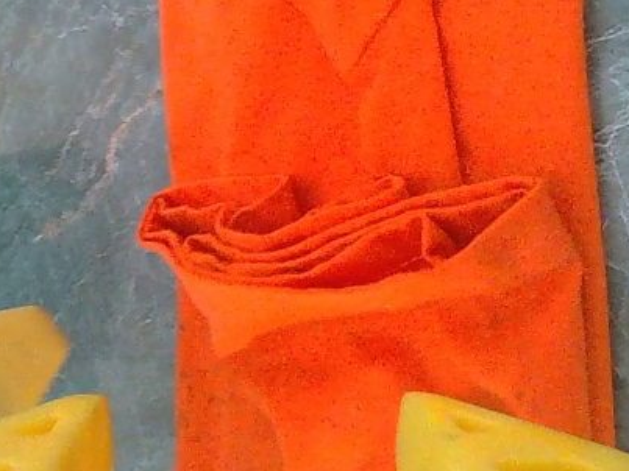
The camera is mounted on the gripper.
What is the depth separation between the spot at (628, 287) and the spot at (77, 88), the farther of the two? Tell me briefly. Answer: 15.4cm more distance.
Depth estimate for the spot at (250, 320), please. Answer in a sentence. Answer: The depth is 17.0cm.
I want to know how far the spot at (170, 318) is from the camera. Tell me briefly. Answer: Close to 26.8cm.
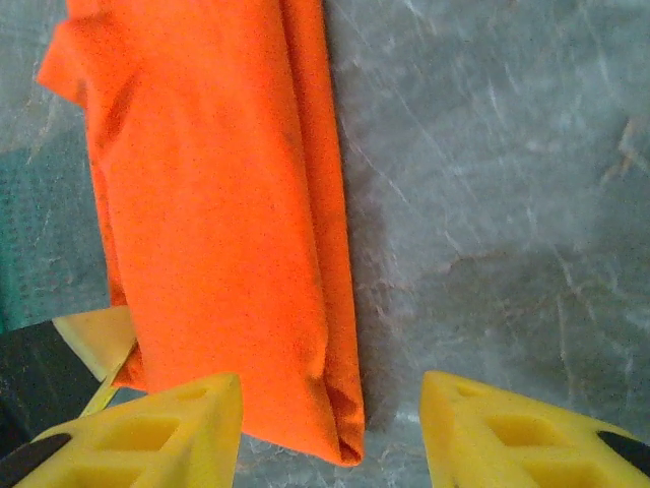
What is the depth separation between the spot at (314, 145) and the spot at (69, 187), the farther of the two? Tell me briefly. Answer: 13.9cm more distance.
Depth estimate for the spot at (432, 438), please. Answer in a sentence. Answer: The depth is 8.4cm.
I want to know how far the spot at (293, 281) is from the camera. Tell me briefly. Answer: Close to 12.8cm.
